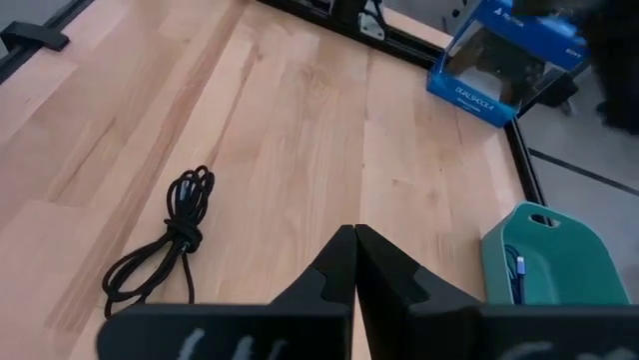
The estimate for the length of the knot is 3.5 cm.
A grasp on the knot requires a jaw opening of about 2.3 cm.
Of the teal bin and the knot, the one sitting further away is the teal bin.
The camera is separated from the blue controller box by 51.9 cm.
